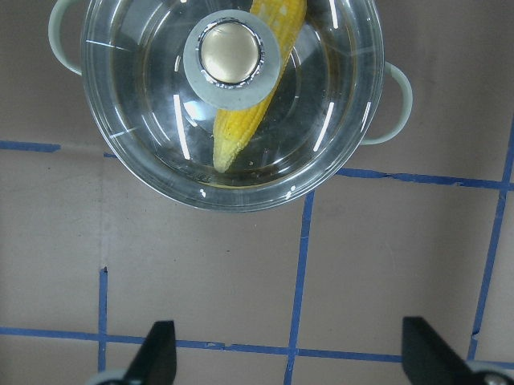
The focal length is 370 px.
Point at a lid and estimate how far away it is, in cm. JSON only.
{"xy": [173, 68], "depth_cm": 39.1}
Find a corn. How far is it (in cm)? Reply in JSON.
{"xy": [283, 15], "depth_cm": 32.9}
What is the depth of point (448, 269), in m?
0.470
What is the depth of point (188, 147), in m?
0.399
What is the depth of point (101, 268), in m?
0.464
